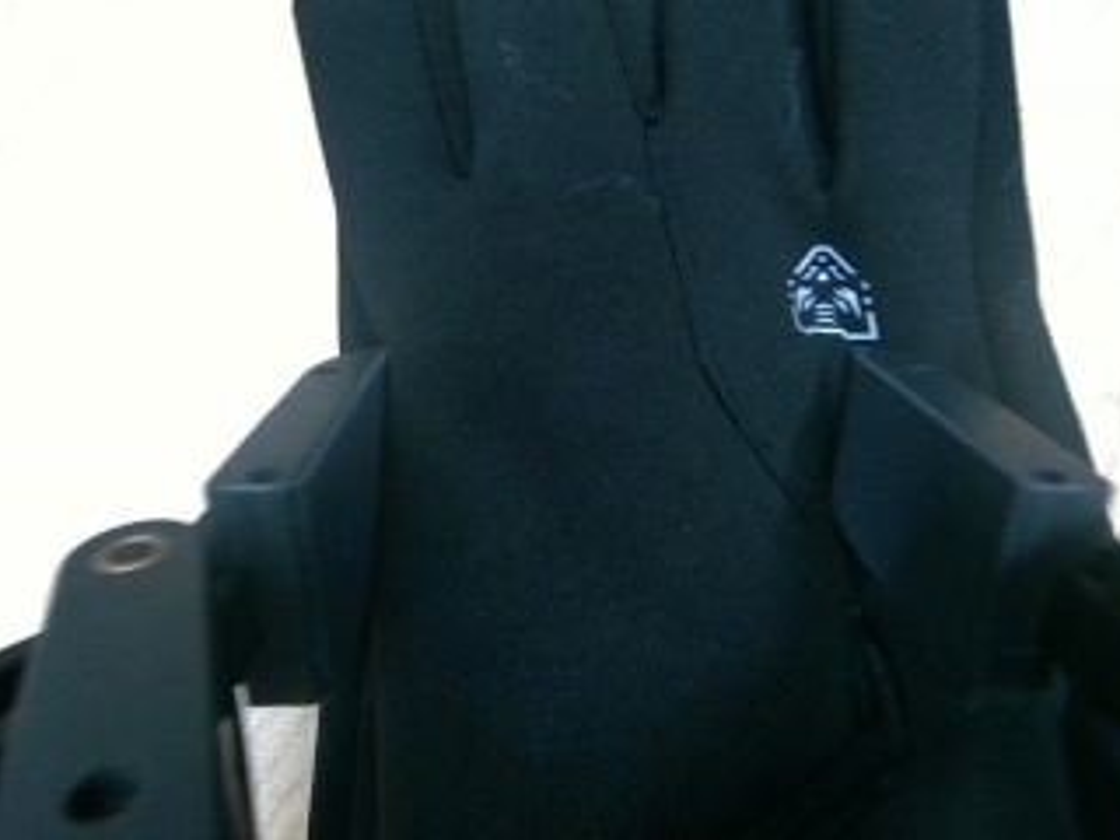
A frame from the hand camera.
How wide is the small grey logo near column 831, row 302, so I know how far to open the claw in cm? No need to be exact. 1 cm.
